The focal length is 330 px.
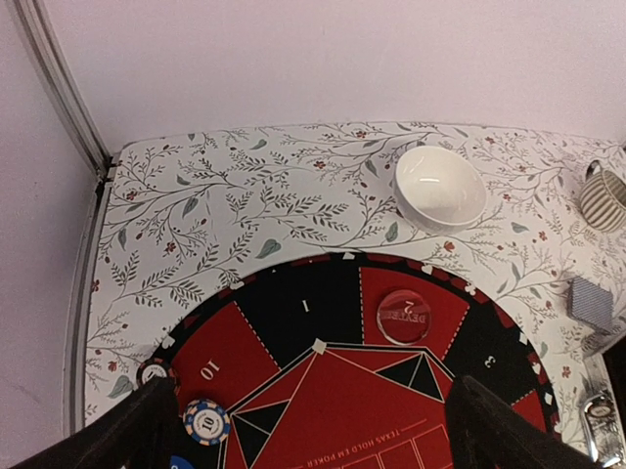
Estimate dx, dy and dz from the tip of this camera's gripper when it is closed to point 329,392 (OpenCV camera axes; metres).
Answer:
(0.018, 0.104, 0.202)

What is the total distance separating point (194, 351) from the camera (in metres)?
0.31

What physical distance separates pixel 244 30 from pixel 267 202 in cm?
21.6

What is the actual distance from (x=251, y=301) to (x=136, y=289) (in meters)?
0.14

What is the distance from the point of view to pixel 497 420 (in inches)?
2.50

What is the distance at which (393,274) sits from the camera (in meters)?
0.36

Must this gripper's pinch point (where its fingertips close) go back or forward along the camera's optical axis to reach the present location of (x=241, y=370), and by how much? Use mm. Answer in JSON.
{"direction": "forward", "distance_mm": 208}

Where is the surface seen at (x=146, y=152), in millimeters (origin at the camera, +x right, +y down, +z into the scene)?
(-242, -114, 442)

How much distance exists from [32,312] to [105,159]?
26.8cm

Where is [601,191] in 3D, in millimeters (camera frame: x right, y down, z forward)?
(462, -61, 388)

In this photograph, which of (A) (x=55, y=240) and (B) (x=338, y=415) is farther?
(A) (x=55, y=240)

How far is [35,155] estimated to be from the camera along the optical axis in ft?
1.00

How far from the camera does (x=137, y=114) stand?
416mm

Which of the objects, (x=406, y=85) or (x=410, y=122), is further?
(x=410, y=122)

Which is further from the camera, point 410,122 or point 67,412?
point 410,122

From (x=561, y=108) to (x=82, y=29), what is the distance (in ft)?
2.60

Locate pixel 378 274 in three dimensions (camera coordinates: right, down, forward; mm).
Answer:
(75, 49, 364)

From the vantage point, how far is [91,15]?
27.5cm

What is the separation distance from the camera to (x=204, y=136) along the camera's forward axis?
0.46 metres

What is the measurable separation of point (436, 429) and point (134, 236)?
15.86 inches

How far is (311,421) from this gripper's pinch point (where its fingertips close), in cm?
22.6

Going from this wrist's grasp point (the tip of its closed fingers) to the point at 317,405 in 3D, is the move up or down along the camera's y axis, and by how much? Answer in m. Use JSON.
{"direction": "down", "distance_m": 0.116}

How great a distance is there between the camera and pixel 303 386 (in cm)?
29.7

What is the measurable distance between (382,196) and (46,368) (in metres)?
0.47

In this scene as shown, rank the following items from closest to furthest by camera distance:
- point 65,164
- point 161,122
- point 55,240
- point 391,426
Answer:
1. point 391,426
2. point 55,240
3. point 65,164
4. point 161,122

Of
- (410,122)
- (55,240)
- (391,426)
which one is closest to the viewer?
(391,426)

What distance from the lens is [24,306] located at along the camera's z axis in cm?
26.8
